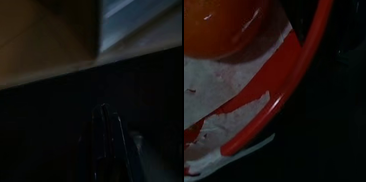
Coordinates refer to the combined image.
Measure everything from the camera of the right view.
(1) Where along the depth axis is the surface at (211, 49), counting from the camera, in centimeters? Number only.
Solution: 10.7
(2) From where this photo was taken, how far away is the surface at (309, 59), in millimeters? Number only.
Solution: 64
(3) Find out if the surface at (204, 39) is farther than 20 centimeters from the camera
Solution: no
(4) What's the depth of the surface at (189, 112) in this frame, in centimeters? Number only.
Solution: 13.7
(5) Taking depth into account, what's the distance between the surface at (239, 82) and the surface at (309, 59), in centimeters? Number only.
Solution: 6.9
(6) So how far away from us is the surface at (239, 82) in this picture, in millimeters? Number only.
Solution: 128
